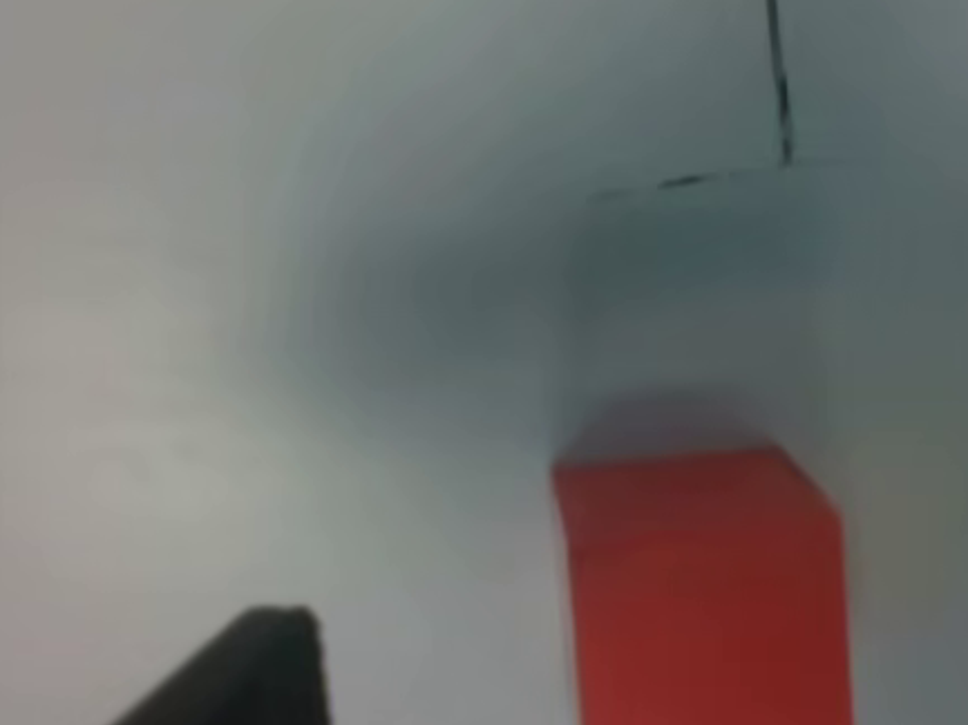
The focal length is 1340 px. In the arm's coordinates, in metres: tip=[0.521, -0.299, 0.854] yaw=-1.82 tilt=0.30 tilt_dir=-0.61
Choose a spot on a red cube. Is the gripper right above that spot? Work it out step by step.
Red cube: pixel (709, 616)
Where the gripper would land: (608, 432)
Gap right in the image ≈ 0.011 m
Gap up in the image ≈ -0.020 m
Image right, in the arm's axes = (cos(yaw), sin(yaw)) = (cos(-1.82), sin(-1.82)) = (-0.247, -0.969)
Image up, in the arm's axes = (-sin(yaw), cos(yaw)) = (0.969, -0.247)
Move = gap right · image right + gap up · image up = 0.011 · (-0.247, -0.969) + (-0.020) · (0.969, -0.247) = (-0.022, -0.006) m
Goal = tip + move = (0.521, -0.299) + (-0.022, -0.006) = (0.499, -0.305) m
Distance to move = √((-0.022)² + (-0.006)²) = 0.023 m
Lined up (within 0.02 m)? 0.023 ≥ 0.02, so no
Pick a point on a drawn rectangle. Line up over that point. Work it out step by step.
Drawn rectangle: pixel (779, 148)
Where the gripper would land: (608, 432)
Gap right in the image ≈ 0.029 m
Gap up in the image ≈ 0.048 m
Image right, in the arm's axes = (cos(yaw), sin(yaw)) = (cos(-1.82), sin(-1.82)) = (-0.247, -0.969)
Image up, in the arm's axes = (-sin(yaw), cos(yaw)) = (0.969, -0.247)
Move = gap right · image right + gap up · image up = 0.029 · (-0.247, -0.969) + 0.048 · (0.969, -0.247) = (0.039, -0.040) m
Goal = tip + move = (0.521, -0.299) + (0.039, -0.040) = (0.560, -0.339) m
Distance to move = √(0.039² + (-0.040)²) = 0.056 m
Already lined up (within 0.02 m)? 0.056 ≥ 0.02, so no
